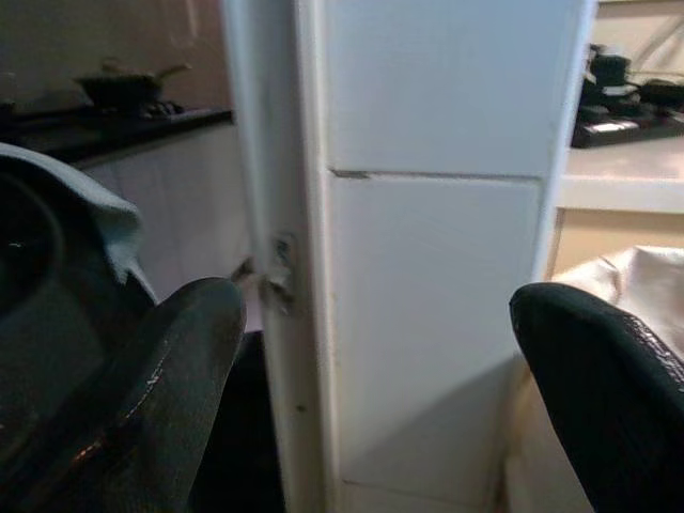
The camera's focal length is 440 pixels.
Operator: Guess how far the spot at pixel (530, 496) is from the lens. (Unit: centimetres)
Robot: It's 27.3 cm away.
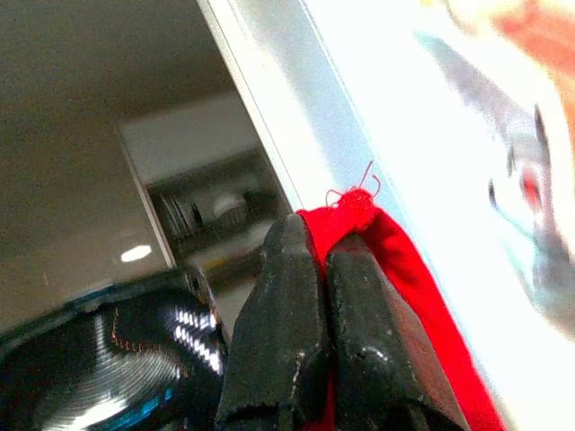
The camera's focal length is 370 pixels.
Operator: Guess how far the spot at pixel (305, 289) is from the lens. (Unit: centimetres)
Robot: It's 6.3 cm away.
